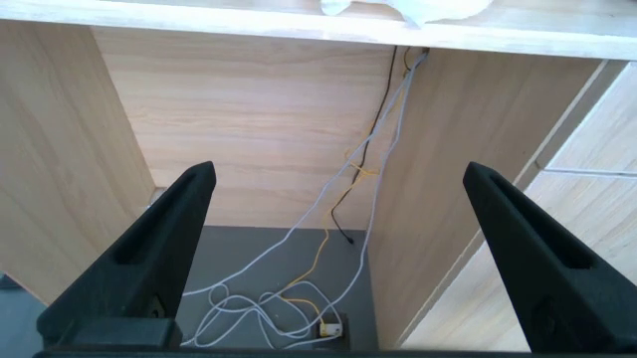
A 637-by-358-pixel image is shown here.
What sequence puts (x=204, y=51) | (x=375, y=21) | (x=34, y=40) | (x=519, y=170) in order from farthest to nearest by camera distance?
(x=204, y=51)
(x=34, y=40)
(x=519, y=170)
(x=375, y=21)

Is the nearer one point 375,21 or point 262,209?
point 375,21

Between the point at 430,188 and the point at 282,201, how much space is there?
598 millimetres

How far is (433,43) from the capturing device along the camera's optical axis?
0.820ft

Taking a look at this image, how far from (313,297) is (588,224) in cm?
83.5

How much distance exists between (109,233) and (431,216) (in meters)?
0.782

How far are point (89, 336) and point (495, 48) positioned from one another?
296mm

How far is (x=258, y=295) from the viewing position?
1.116 metres

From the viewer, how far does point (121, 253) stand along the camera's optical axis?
87mm

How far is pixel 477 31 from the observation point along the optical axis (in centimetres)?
24.7

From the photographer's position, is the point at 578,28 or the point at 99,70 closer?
the point at 578,28

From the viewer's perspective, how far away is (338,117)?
92.7cm

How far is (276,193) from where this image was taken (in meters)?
1.148

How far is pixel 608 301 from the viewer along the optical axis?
75mm

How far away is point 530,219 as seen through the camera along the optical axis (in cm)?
10.2

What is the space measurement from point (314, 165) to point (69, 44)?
649 millimetres

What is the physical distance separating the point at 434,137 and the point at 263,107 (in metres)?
0.454

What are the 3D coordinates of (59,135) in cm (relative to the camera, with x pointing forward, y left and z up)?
(68.2, 52.5, 10.5)

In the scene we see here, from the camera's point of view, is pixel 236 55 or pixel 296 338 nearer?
pixel 236 55

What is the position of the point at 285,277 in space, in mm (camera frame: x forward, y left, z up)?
(1158, 123, -306)

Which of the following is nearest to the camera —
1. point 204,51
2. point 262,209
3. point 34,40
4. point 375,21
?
point 375,21

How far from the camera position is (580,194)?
1.317 ft

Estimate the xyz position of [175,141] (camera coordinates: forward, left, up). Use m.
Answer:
(0.990, 0.424, 0.134)
